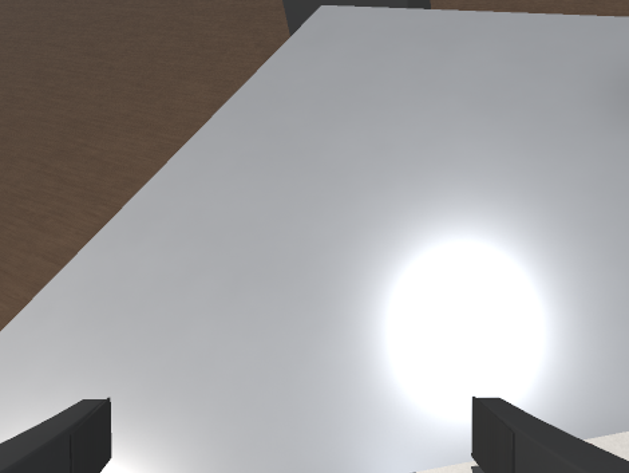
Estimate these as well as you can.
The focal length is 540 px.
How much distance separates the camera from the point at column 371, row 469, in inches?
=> That's 8.9 in.
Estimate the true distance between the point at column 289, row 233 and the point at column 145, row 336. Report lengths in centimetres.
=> About 10.3 cm apart.
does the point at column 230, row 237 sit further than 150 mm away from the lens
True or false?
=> true
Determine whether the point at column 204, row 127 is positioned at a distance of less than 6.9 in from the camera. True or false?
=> false
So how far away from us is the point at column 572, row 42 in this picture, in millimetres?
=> The depth is 415 mm.
